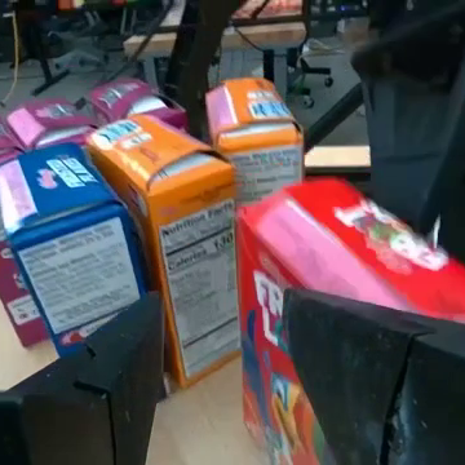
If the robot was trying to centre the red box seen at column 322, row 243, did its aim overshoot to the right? no
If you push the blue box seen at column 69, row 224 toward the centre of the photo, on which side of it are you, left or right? left
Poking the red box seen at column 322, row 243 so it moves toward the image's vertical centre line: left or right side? right
